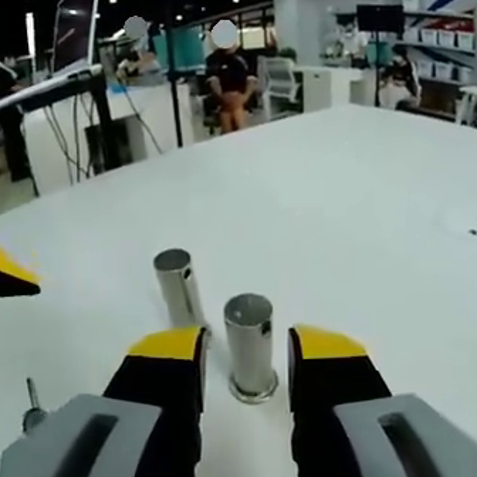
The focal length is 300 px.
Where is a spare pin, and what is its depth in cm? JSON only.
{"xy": [176, 281], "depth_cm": 14.1}
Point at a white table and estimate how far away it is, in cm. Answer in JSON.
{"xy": [440, 274], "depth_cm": 19.1}
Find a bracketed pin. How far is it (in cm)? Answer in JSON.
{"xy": [250, 331], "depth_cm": 10.5}
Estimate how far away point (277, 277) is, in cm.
21.8
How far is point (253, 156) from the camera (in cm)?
47.0
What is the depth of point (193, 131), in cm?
238.2
